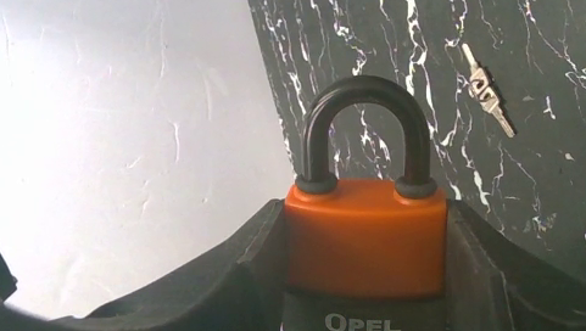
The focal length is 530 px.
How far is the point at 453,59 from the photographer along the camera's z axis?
408 mm

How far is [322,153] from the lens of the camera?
5.34 inches

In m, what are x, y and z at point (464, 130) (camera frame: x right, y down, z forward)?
(0.141, -0.028, 0.416)

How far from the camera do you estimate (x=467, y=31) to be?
15.21 inches

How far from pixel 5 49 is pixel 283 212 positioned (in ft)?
2.42

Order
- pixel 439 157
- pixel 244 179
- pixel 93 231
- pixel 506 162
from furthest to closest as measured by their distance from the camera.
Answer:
pixel 244 179
pixel 93 231
pixel 439 157
pixel 506 162

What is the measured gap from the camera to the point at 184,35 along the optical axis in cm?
83.0

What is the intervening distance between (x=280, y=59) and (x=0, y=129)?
0.37 meters

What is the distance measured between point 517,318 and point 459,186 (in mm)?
387

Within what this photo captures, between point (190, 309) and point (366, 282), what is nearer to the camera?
point (190, 309)

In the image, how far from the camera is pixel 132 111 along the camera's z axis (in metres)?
0.80

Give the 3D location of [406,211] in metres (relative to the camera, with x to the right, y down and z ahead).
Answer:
(0.028, 0.011, 0.128)

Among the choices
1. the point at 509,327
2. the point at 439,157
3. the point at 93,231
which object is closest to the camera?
the point at 509,327

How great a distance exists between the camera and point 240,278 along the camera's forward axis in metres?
0.09

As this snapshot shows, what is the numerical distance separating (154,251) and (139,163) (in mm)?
126

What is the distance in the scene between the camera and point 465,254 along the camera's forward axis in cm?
10.5

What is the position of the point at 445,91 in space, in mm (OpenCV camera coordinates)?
(128, -62, 429)

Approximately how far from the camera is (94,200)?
2.523 ft

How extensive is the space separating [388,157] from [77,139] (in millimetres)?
451

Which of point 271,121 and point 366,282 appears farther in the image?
point 271,121

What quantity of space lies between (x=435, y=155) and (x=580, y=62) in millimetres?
177

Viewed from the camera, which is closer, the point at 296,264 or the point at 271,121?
the point at 296,264

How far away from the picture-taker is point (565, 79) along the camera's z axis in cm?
31.3
